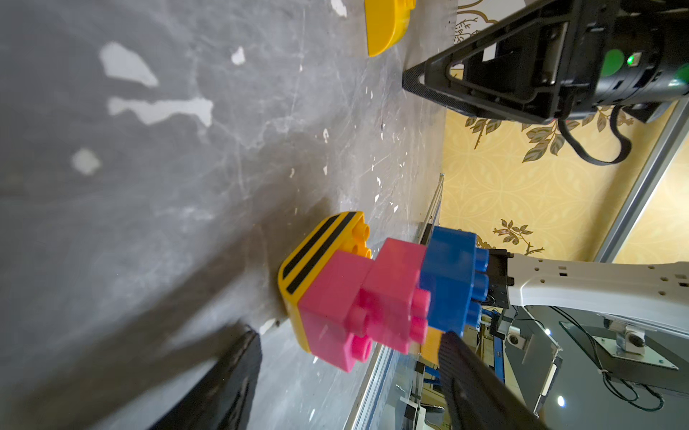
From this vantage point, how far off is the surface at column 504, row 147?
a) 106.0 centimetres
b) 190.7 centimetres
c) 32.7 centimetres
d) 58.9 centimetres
d
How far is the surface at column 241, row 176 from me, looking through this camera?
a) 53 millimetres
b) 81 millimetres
b
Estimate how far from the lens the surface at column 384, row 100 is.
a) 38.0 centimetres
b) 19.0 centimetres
b
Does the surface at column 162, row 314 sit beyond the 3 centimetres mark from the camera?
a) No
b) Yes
b
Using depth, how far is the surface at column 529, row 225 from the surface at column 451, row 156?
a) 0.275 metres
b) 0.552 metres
a
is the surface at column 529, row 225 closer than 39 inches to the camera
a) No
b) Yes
b
